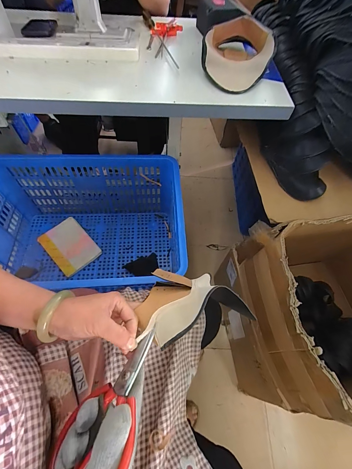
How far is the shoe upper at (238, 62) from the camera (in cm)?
62.3
